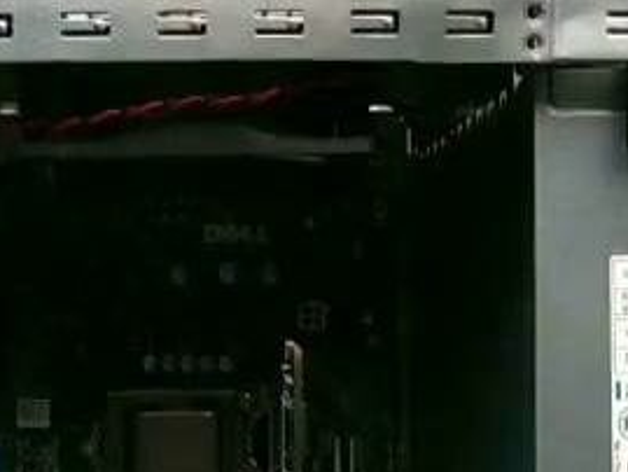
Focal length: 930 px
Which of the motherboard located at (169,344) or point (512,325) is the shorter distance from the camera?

The closer one is point (512,325).

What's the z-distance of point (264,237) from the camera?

36.8 centimeters or so.

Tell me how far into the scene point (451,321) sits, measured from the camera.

32.2 centimeters.

